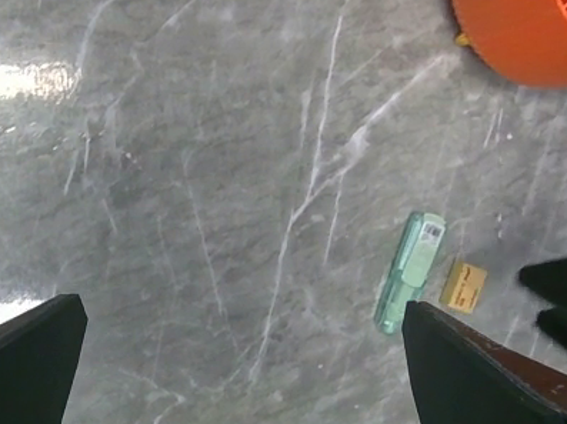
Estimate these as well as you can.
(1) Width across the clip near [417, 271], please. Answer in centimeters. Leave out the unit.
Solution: 2.6
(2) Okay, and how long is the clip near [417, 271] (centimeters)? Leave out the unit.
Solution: 8.6
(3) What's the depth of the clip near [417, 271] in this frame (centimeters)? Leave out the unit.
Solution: 37.1
